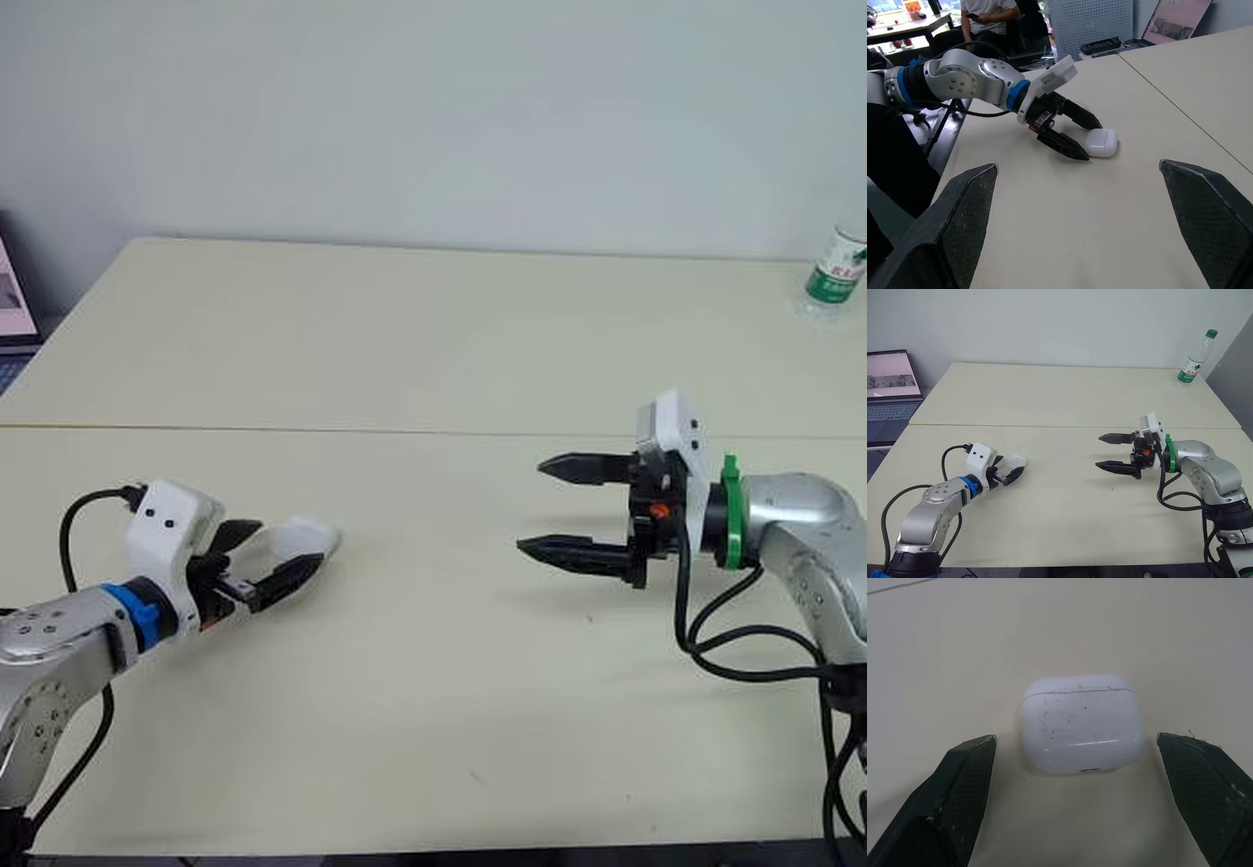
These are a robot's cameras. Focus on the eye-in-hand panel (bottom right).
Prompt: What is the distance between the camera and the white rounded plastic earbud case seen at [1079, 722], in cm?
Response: Close to 9.1 cm.

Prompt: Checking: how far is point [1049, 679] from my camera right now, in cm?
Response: 10.4 cm or so.

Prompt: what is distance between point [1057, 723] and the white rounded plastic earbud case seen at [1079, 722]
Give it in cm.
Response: Straight line: 0.8 cm.

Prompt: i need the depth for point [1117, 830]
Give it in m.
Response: 0.089 m, roughly.

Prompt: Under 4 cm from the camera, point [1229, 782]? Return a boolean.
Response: False

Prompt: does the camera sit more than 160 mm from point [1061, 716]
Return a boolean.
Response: False

